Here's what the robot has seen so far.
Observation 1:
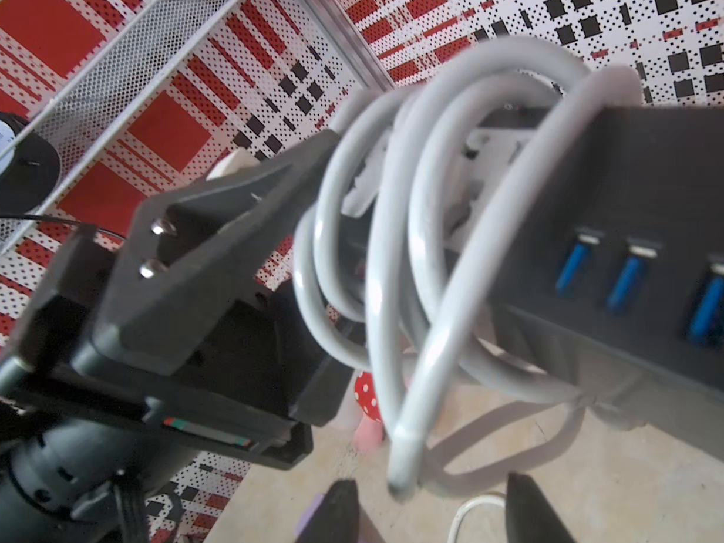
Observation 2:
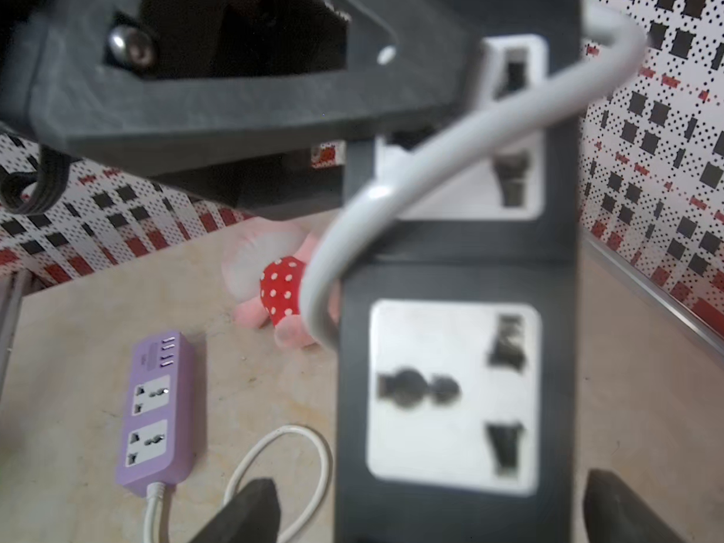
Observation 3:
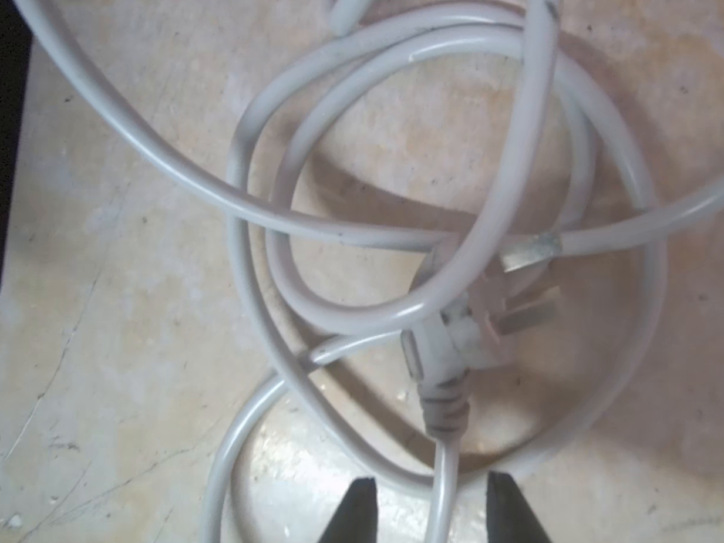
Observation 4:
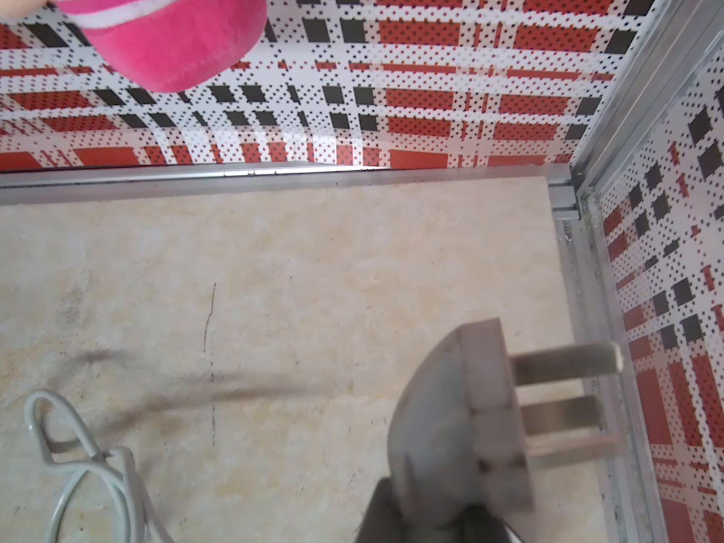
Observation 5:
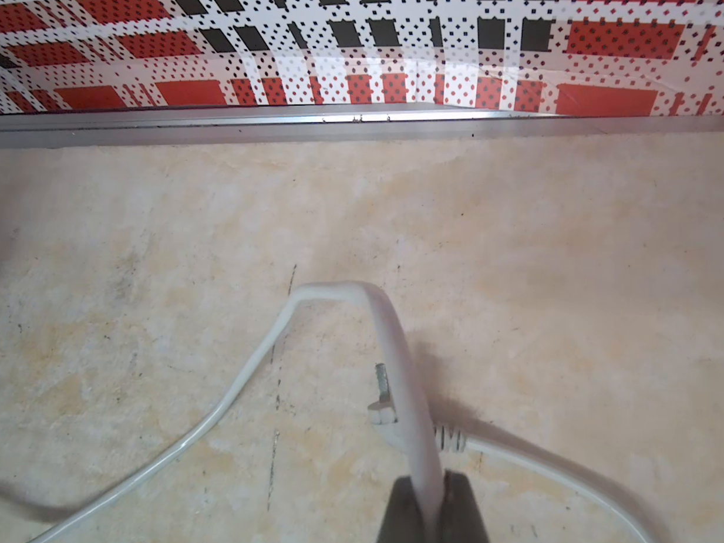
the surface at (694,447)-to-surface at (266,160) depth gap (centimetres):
15.7
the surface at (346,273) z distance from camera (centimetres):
28.2
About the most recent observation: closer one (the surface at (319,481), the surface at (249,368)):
surface at (319,481)
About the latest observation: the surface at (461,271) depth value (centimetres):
25.5
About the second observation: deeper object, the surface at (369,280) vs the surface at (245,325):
surface at (245,325)
